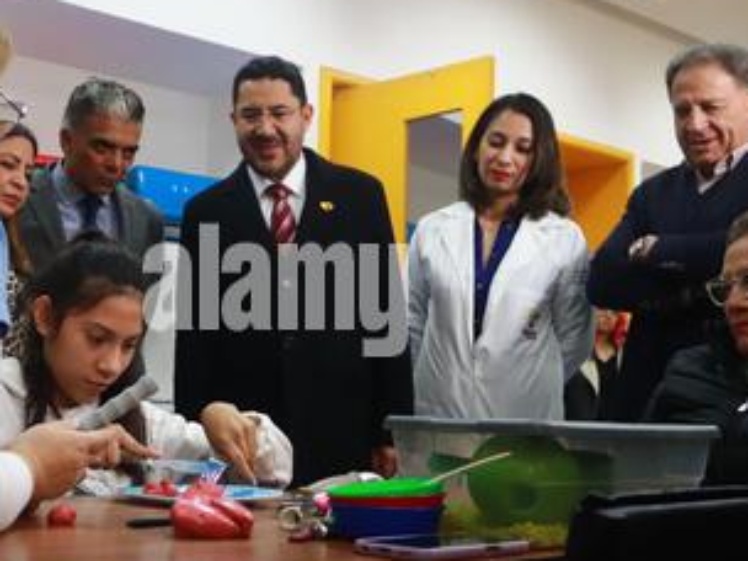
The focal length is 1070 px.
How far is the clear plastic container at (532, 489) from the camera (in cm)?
108.6
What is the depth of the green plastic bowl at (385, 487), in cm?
107.7
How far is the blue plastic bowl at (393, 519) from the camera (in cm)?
106.8
